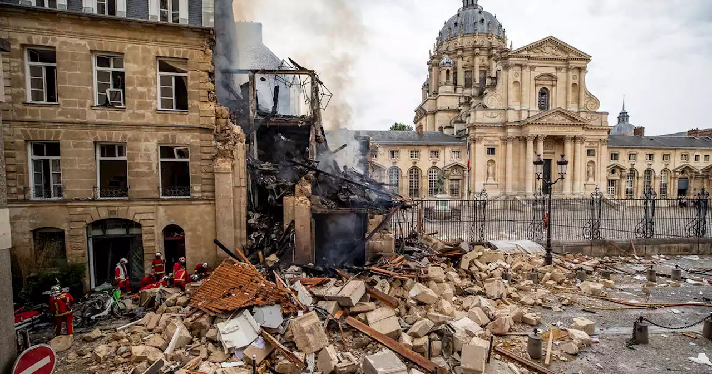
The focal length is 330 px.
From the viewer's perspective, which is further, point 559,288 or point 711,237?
point 711,237

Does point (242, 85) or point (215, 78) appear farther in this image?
point (242, 85)

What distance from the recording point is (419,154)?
4162 centimetres

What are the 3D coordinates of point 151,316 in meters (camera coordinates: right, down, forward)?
(-4.89, 3.10, 7.86)

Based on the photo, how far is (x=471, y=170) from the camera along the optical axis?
40.8 meters

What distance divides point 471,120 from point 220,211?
35.5 metres

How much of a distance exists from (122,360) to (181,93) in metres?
8.74

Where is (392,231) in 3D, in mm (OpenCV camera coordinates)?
(1430, 1758, 12930)

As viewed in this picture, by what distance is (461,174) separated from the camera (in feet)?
139

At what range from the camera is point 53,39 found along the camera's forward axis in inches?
405

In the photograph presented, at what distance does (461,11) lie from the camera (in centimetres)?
5928

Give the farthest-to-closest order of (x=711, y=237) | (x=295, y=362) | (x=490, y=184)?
(x=490, y=184)
(x=711, y=237)
(x=295, y=362)

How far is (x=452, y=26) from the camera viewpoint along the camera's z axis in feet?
189

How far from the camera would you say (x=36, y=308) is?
888 centimetres

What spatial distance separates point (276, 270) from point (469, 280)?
6.27 m

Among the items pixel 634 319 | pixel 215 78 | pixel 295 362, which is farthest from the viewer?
pixel 215 78

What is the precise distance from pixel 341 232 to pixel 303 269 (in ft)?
8.84

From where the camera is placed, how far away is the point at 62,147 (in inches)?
413

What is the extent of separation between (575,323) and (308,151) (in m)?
11.7

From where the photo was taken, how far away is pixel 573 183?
41.0 m

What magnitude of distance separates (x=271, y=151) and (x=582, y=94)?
4193 cm

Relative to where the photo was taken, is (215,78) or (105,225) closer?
(105,225)

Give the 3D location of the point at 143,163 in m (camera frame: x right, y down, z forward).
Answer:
(-7.13, -0.78, 11.06)
